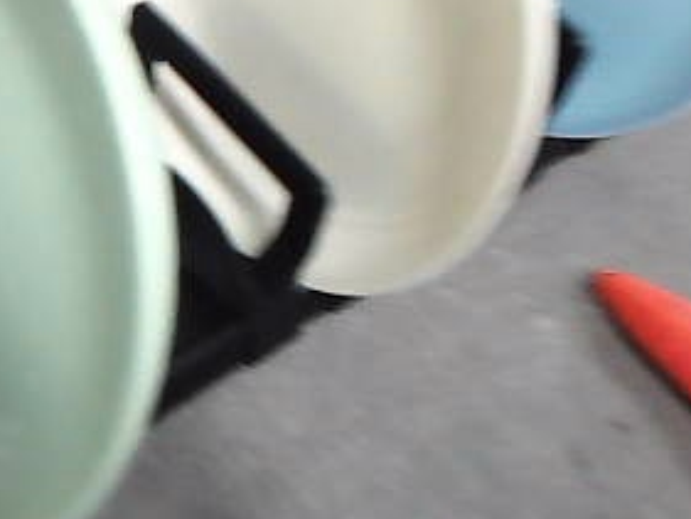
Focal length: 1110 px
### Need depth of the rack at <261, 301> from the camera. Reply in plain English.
Looking through the camera, the rack at <261, 301> is about 40.0 centimetres away.

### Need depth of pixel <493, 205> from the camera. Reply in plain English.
Looking through the camera, pixel <493, 205> is about 33.3 centimetres away.

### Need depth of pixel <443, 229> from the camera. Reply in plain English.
Looking through the camera, pixel <443, 229> is about 35.1 centimetres away.

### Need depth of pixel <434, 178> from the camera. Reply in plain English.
Looking through the camera, pixel <434, 178> is about 35.4 centimetres away.

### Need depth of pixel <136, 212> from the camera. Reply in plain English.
Looking through the camera, pixel <136, 212> is about 25.0 centimetres away.

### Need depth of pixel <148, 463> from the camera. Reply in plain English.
Looking through the camera, pixel <148, 463> is about 38.3 centimetres away.

